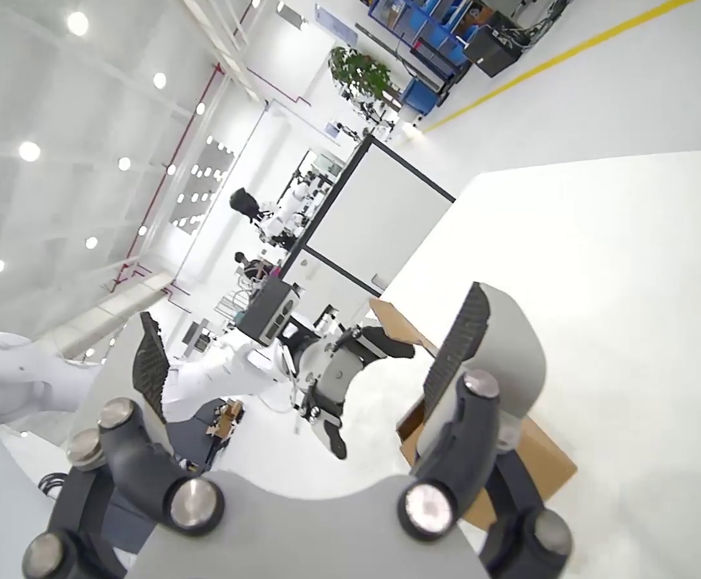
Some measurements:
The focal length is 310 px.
- What distance separates the point at <153, 58> from the camera? In meters, please. Leave out the unit.
= 4.68
- How much distance separates the camera from the point at <620, 398>? In meters, please. Leave out the unit.
= 0.22
- How far away from the viewer does the point at <348, 2> sit? In meters, please. Leave out the unit.
= 4.25
- Of the point at <145, 280> and the point at <575, 504>, which has the smaller depth?
= point at <575, 504>
- The point at <67, 305> is further than the point at <437, 37> by how much? In meters, please. Leave out the unit.
= 1.31
- Give an estimate of the distance between the point at <620, 398> and the point at <575, 504>. In meters, please. Leave out the unit.
= 0.08
- How much is the distance from the point at <348, 2> to the point at <153, 58>? In meters, please. Leave out the unit.
= 3.34
